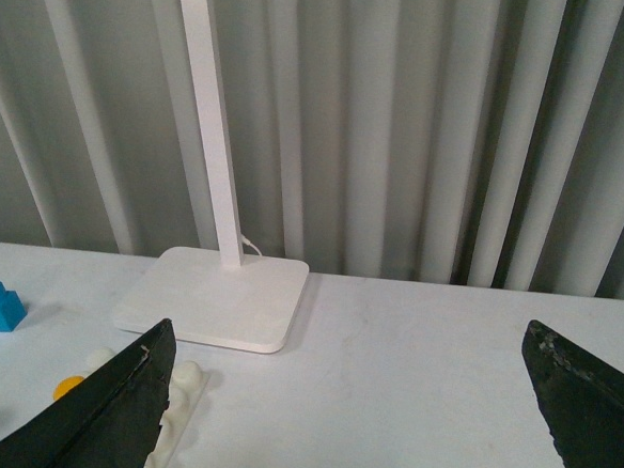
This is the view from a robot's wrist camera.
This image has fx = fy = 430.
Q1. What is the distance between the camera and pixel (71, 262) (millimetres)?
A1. 599 millimetres, roughly.

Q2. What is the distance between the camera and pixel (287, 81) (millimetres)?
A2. 502 millimetres, roughly.

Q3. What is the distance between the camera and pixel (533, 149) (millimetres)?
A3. 503 millimetres, roughly.

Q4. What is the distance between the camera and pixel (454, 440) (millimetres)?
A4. 364 millimetres, roughly.

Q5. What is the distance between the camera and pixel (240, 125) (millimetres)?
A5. 562 millimetres, roughly.

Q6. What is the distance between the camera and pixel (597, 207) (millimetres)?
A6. 496 millimetres, roughly.

